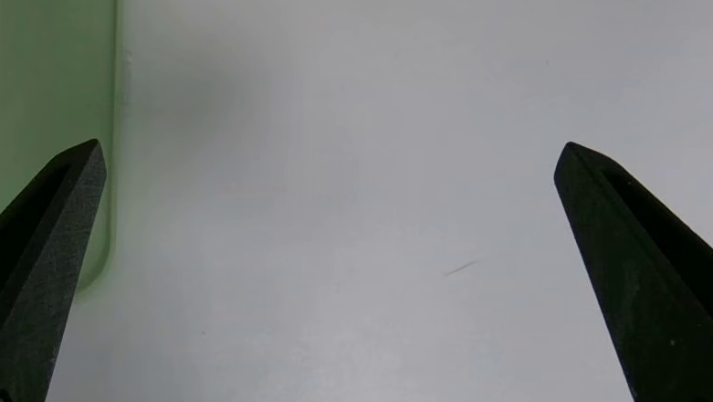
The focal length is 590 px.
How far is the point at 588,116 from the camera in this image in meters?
0.377

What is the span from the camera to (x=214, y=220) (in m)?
0.327

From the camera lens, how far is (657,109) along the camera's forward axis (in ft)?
1.271

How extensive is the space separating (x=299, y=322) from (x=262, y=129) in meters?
0.112

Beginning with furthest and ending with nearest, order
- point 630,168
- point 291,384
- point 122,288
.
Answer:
point 630,168 → point 291,384 → point 122,288

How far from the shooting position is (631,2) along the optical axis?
385 millimetres

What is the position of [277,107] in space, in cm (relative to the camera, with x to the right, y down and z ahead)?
(-4.6, -5.4, 33.6)

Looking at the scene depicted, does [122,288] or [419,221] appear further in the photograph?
[419,221]

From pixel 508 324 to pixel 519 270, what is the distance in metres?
0.032

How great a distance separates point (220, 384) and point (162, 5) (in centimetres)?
21.7

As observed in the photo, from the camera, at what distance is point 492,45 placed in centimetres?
36.5

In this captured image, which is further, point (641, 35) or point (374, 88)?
point (641, 35)

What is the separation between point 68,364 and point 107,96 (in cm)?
15.0

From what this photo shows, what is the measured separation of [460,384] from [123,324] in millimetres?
196

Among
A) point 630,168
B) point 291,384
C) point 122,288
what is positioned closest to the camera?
point 122,288

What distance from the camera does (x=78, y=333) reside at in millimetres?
310

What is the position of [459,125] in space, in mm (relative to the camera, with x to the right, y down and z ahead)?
(59, -45, 359)

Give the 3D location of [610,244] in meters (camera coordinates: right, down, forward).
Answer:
(0.042, 0.007, 0.105)

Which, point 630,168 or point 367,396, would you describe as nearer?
point 367,396

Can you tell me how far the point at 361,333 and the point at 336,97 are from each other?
5.38 inches

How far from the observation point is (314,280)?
0.339 meters

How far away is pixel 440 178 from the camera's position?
0.356m

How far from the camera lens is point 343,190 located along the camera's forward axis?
34.3 cm
